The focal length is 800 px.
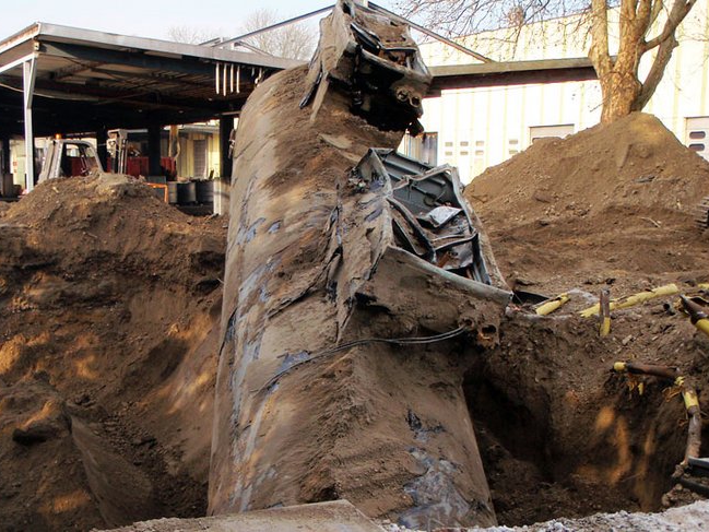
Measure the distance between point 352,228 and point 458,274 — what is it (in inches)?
21.8

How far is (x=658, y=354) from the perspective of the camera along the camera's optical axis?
445 centimetres

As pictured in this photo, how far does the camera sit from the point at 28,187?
1215cm

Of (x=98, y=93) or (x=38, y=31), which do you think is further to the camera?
(x=98, y=93)

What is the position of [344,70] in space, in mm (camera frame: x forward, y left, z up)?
(6464, 80, 1589)

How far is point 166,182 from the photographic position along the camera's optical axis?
19.0 m

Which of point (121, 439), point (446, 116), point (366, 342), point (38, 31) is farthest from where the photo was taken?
point (446, 116)

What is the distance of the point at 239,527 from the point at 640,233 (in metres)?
9.67

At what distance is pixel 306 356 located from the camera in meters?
3.44

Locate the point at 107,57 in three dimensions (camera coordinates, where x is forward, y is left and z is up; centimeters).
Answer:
(1284, 399, 337)

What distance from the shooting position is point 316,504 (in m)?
2.28

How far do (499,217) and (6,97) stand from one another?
12.5 m

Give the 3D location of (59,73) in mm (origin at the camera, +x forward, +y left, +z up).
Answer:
(15068, 5600, 3651)

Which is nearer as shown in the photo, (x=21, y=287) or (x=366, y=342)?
(x=366, y=342)

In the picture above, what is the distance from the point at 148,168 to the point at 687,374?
19.3 metres

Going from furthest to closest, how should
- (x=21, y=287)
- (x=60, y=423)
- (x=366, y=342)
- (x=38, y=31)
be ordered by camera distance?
1. (x=38, y=31)
2. (x=21, y=287)
3. (x=60, y=423)
4. (x=366, y=342)

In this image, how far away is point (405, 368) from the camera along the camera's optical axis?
3.38 m

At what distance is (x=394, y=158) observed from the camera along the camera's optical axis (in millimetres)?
5029

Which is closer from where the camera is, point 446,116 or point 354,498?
point 354,498

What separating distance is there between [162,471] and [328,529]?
342 cm

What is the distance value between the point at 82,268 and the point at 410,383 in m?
4.55

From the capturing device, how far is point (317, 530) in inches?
80.6

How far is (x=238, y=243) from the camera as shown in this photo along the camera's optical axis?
5.26 meters
